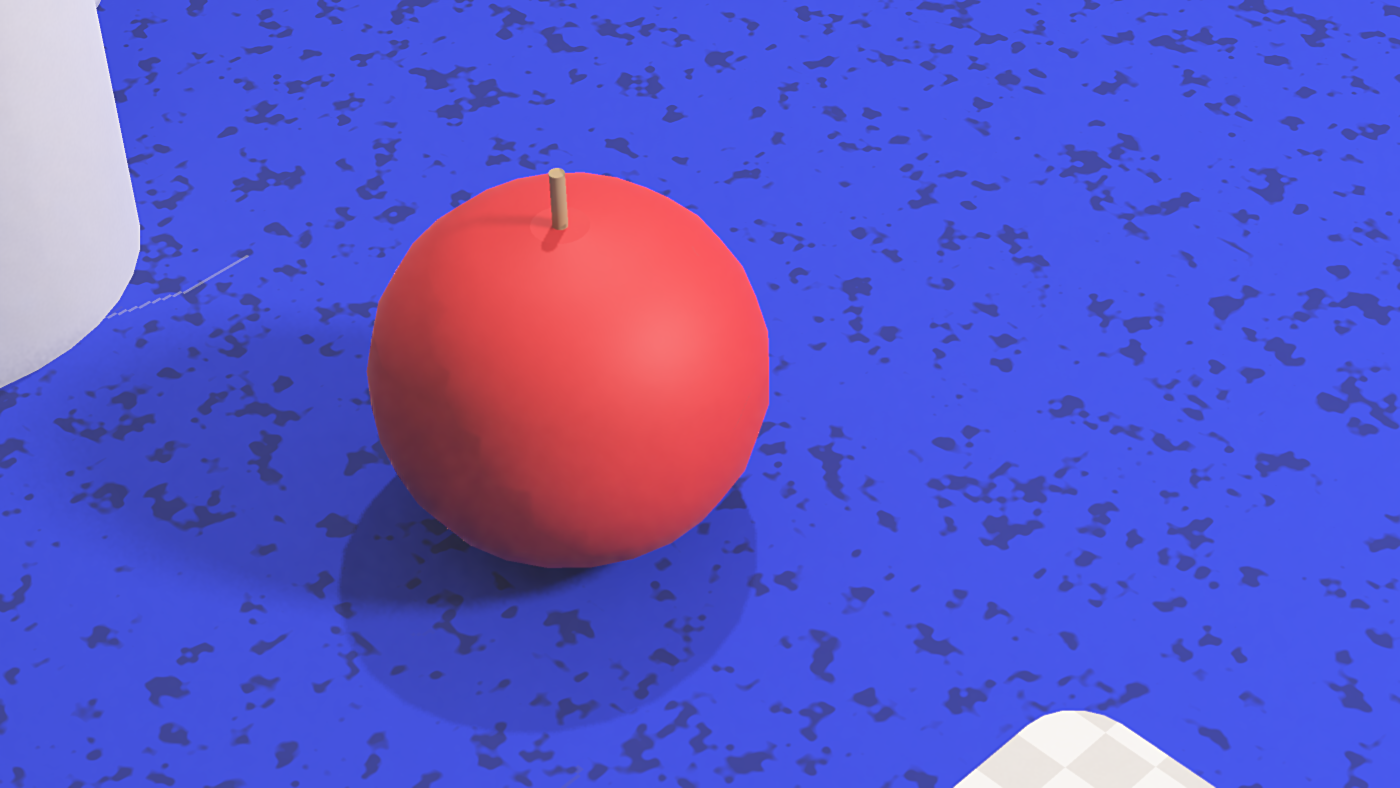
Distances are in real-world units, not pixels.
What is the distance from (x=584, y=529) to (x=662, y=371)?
0.028m

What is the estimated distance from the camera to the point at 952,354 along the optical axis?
0.481 metres

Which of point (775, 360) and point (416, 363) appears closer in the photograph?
point (416, 363)

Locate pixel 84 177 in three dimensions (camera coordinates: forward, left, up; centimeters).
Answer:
(47.4, 11.0, 3.9)

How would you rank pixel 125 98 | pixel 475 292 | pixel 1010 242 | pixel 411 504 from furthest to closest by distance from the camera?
1. pixel 125 98
2. pixel 1010 242
3. pixel 411 504
4. pixel 475 292

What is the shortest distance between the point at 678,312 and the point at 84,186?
12.8 cm

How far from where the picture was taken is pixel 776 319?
0.489 metres

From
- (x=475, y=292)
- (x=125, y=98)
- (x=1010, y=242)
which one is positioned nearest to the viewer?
(x=475, y=292)

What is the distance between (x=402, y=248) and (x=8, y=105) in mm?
86

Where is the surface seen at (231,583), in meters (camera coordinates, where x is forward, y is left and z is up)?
(0.441, 0.078, -0.031)

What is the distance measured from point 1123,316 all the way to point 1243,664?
0.086 metres

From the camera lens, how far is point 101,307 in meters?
0.491

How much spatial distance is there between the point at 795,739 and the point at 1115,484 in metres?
0.079

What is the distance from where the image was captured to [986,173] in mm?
520

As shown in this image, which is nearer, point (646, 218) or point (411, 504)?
point (646, 218)

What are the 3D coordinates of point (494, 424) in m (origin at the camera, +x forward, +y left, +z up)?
(0.404, 0.031, -0.005)

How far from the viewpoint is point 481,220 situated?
16.45 inches

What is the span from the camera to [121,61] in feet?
1.818

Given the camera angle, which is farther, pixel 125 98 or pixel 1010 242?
pixel 125 98

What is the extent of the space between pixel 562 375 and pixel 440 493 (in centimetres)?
3.1

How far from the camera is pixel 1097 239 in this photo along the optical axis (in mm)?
505

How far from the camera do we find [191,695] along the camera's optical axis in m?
0.423

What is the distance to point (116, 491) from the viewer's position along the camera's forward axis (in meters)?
0.458
